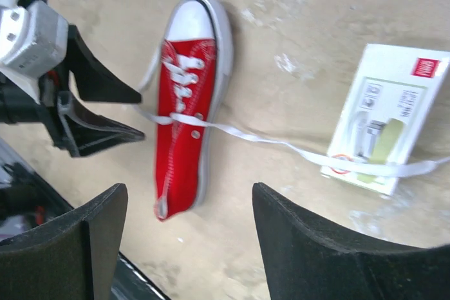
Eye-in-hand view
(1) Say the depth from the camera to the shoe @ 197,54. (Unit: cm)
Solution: roughly 29.3 centimetres
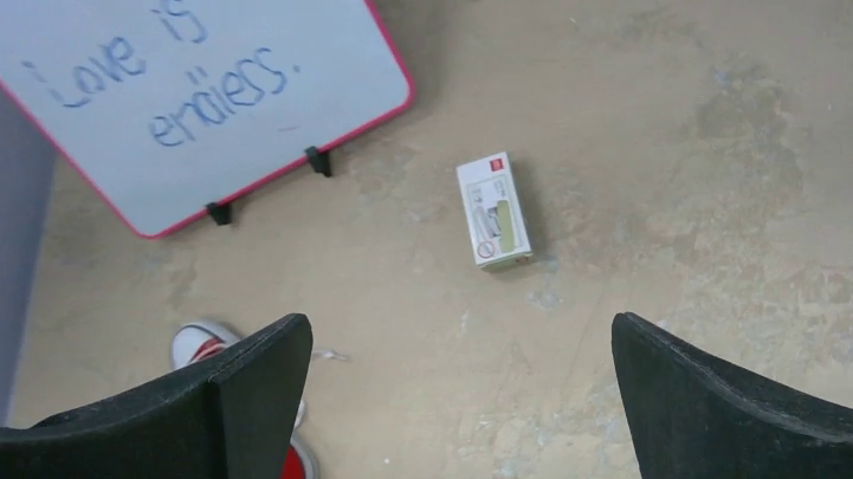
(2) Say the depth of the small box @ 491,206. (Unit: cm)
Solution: roughly 51.1 centimetres
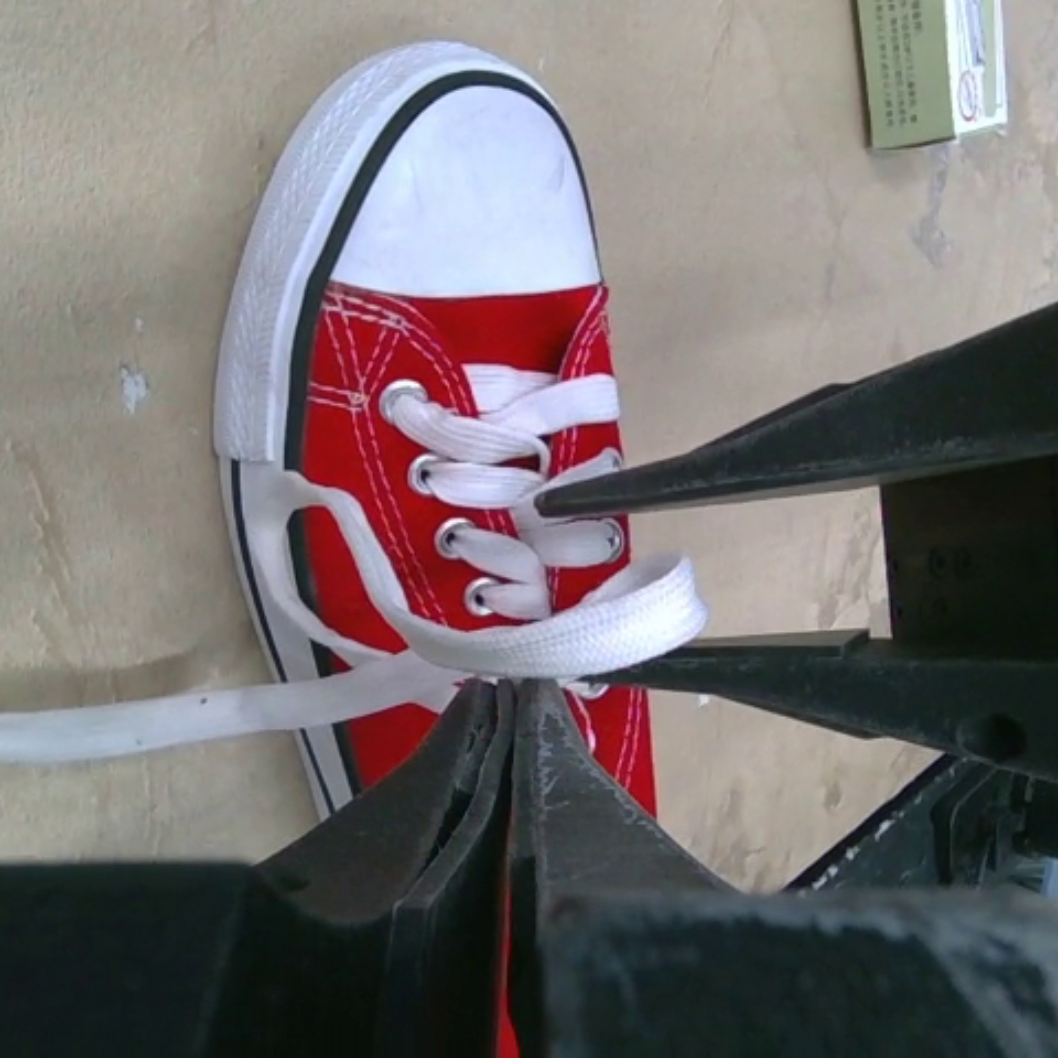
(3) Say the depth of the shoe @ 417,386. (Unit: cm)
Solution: roughly 18.7 centimetres
